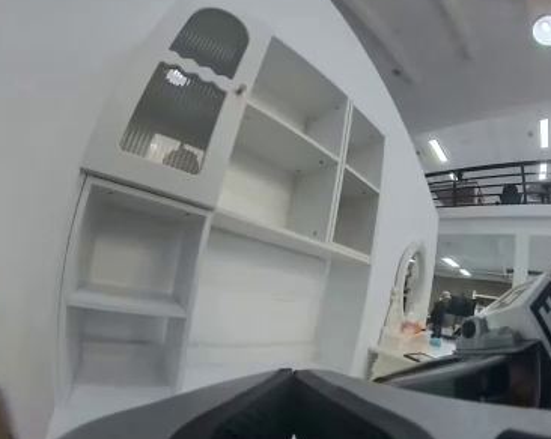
[request] Is point column 122, row 355 less than 20 cm from the camera? Reply YES or NO.
[reply] NO
[request] Distance of point column 458, row 200 relative to point column 327, row 238? No need to be exact. Reply in plain English.
[reply] Going straight from point column 327, row 238 to point column 458, row 200 covers 483 cm.
[request] Who's closer to the camera, point column 226, row 266 or point column 458, row 200? Reply in plain English.
[reply] For point column 226, row 266 versus point column 458, row 200, closer to the camera is point column 226, row 266.
[request] Quick one: depth of point column 247, row 227? No need to be exact. Reply in plain English.
[reply] Measured from the camera, point column 247, row 227 is 69 cm away.
[request] I want to know how far point column 259, row 80 is from the camera. No need to be exact. Reply in plain English.
[reply] Point column 259, row 80 has a depth from the camera of 91 cm.
